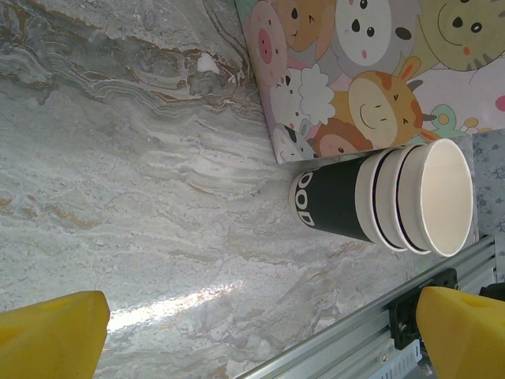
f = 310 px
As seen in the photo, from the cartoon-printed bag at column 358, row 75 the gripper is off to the left.
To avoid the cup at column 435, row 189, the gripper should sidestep left.
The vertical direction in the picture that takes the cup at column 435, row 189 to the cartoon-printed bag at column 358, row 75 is up.
